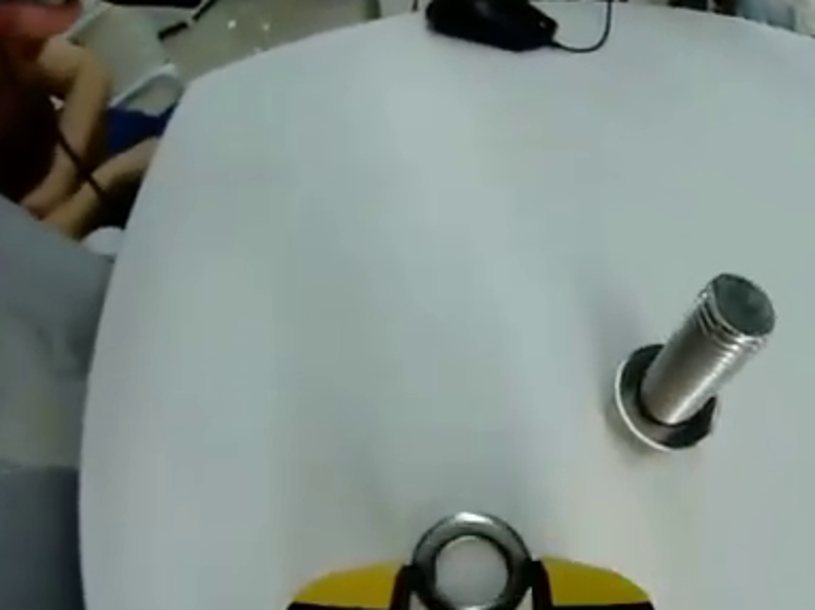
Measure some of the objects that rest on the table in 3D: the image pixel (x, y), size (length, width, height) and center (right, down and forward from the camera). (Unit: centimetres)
- silver metal bolt: [664, 394], [3.3, 2.4, 6.7], [7.3, 1.8, 10.5] cm

